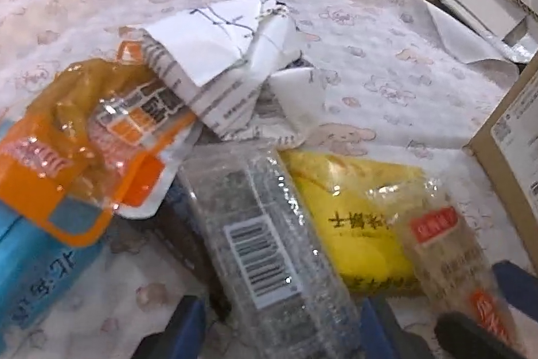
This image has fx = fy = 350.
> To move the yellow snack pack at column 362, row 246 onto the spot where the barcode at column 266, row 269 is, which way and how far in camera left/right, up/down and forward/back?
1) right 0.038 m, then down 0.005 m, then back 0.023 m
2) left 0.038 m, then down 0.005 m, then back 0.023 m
2)
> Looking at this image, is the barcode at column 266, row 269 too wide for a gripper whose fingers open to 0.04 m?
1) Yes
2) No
2)
